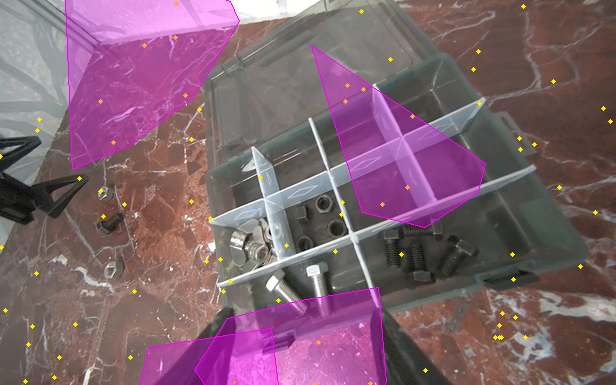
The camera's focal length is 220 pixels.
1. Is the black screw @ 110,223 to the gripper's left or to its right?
Left.
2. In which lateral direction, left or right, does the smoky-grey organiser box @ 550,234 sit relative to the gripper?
Right.
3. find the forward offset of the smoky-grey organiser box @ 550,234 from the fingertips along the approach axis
3.1 inches.
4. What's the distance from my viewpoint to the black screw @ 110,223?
14.6 inches.
